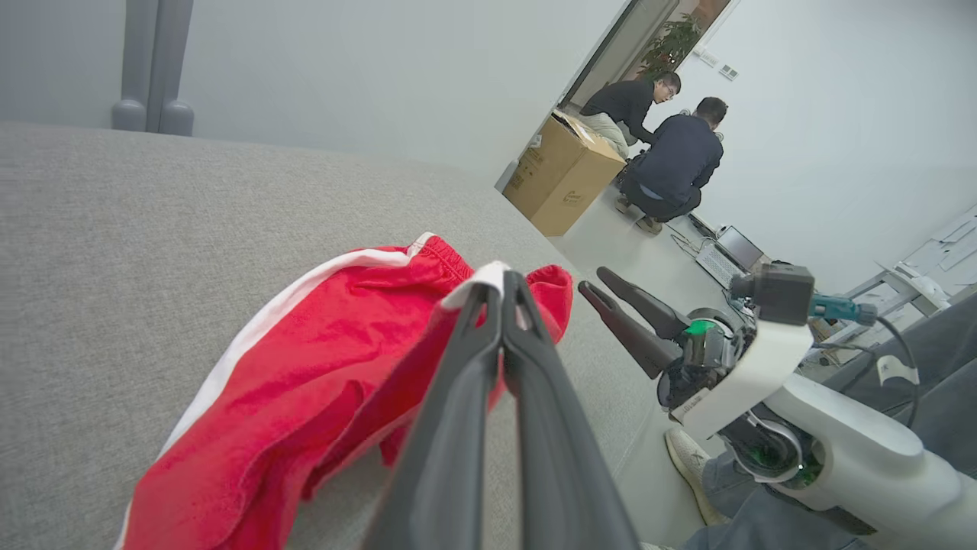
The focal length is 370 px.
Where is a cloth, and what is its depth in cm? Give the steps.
Location: (673, 169)
Edge pixels: (654, 192), (707, 123)
Apparent span = sqrt((707 - 654)^2 + (192 - 123)^2) = 87 px
True span ≈ 48.9 cm
Depth = focal length * true span / apparent span = 370 * 48.9 / 87 = 208.0 cm
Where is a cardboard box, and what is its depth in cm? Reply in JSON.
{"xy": [565, 173], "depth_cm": 121.6}
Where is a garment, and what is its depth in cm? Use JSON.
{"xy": [622, 100], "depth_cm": 268.7}
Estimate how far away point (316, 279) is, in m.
0.26
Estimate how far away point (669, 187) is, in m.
2.16
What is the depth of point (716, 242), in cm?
257.6
